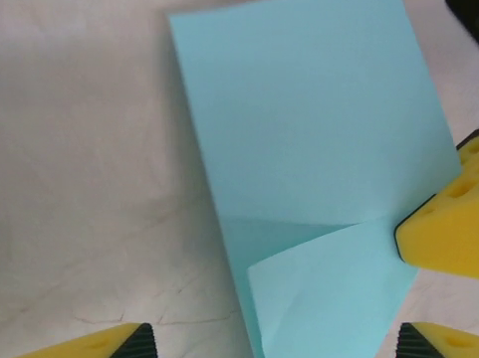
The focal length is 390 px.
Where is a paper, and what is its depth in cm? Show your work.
Location: (325, 141)
Edges: (222, 231), (459, 170)
Size in pixels = sqrt((459 - 222)**2 + (231 - 170)**2) = 245 px
Actual size ~ 9.5 cm
Distance = focal length * actual size / size in pixels = 390 * 9.5 / 245 = 15.1 cm
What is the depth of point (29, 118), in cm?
13.0
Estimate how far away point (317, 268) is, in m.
0.139
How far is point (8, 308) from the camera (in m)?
0.120
